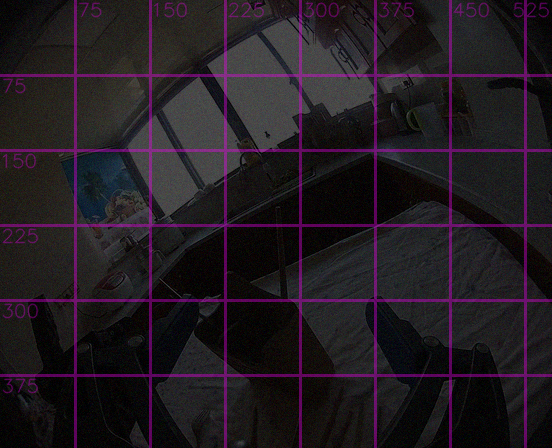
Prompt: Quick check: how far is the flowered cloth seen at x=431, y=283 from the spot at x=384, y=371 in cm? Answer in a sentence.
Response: The segment joining the flowered cloth seen at x=431, y=283 and the spot at x=384, y=371 has a length of 16.0 cm.

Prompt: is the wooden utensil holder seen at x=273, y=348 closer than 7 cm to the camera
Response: no

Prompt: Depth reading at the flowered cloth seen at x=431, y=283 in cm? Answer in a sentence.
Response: Measured from the camera, the flowered cloth seen at x=431, y=283 is 27.0 cm away.

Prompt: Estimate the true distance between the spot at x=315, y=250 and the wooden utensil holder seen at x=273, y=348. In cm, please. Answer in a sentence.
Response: In the real scene, the spot at x=315, y=250 and the wooden utensil holder seen at x=273, y=348 are separated by 121.2 cm, point to point.

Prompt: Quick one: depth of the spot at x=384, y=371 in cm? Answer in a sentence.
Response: The spot at x=384, y=371 appears at a camera distance of 20.3 cm.

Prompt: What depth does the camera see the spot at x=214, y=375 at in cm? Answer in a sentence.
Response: Relative to the camera, the spot at x=214, y=375 sits at a depth of 33.5 cm.

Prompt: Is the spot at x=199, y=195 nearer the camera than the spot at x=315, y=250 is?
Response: no

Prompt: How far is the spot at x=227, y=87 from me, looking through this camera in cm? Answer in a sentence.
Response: The distance between the lens and the spot at x=227, y=87 is 160.9 cm.

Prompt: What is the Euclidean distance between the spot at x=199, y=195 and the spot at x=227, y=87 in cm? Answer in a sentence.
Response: Between the spot at x=199, y=195 and the spot at x=227, y=87, the distance is 110.2 cm.

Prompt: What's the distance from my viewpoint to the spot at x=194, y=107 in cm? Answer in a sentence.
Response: The camera sees the spot at x=194, y=107 at a depth of 172.3 cm.

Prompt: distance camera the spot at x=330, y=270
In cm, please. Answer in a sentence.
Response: From where the picture was taken, the spot at x=330, y=270 is about 45.1 cm away.

